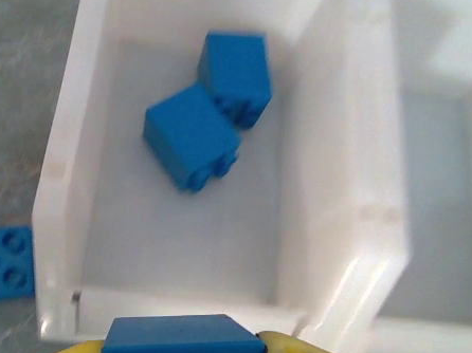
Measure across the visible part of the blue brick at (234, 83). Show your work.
Actual size ≈ 4.8 cm
Edges: (234, 33), (234, 124)
Size in pixels = 124 − 33 = 91 px
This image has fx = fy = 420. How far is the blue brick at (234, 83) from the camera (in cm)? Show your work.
Depth = focal length × actual size / size in pixels = 420 × 4.8 / 91 = 22.2 cm
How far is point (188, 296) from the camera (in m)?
0.21
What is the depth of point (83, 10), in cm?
15.9
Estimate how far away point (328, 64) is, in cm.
19.0
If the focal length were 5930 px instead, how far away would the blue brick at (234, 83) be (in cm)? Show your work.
Depth = focal length × actual size / size in pixels = 5930 × 4.8 / 91 = 312.8 cm
